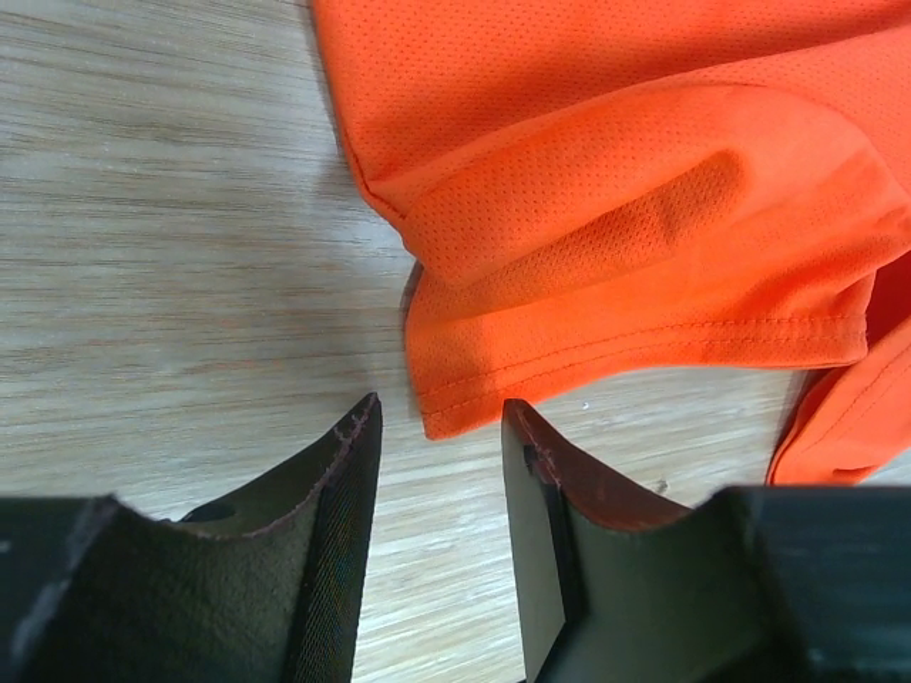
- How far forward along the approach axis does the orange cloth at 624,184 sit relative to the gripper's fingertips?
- 2.5 centimetres
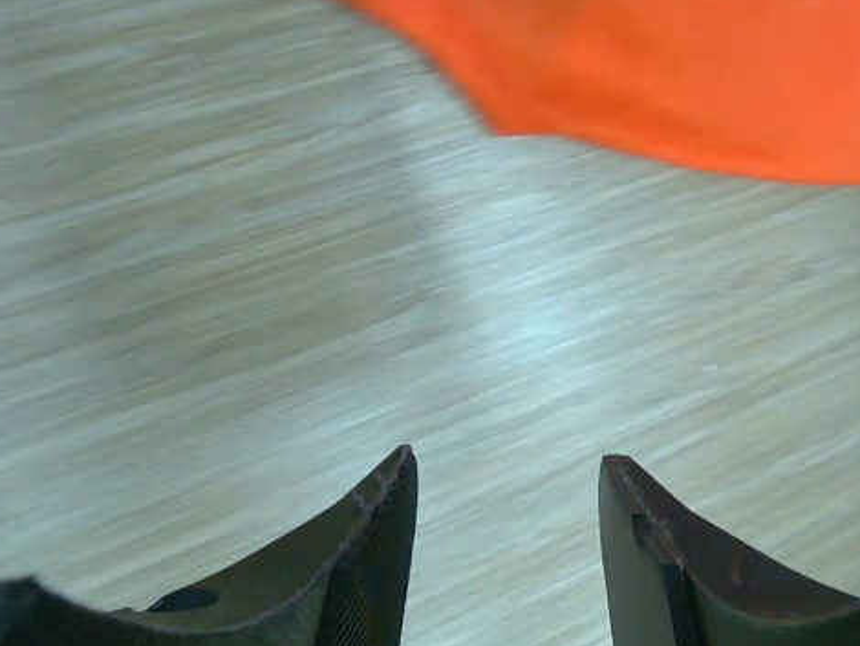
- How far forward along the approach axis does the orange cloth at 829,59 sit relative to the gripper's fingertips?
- 15.3 centimetres
